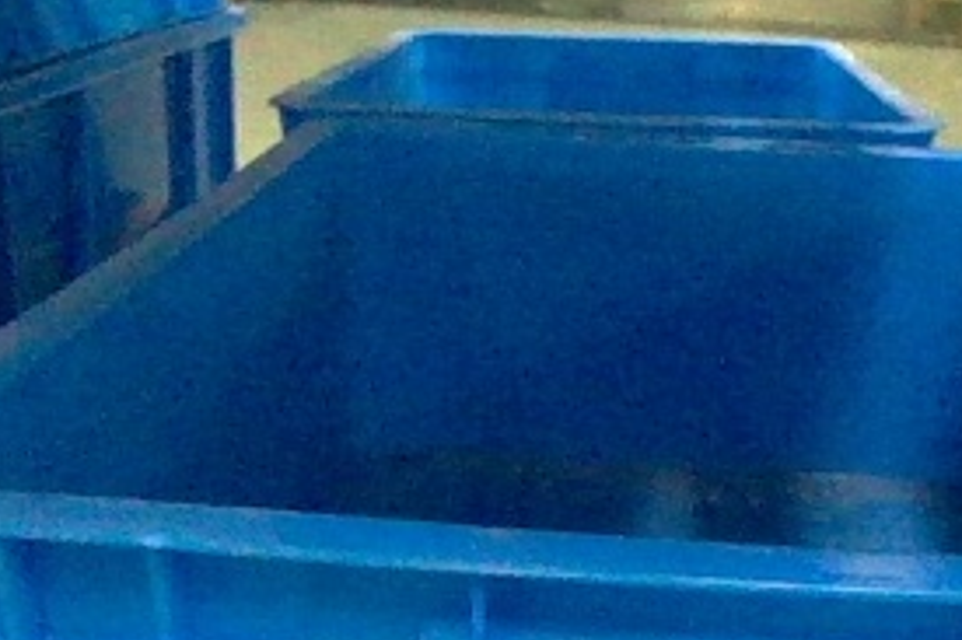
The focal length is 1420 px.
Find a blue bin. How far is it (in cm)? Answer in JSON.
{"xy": [299, 585], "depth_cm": 22.6}
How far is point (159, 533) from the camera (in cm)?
22.0
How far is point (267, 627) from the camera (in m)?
0.231
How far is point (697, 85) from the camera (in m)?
1.021
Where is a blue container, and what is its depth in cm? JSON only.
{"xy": [655, 85], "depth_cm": 102.2}
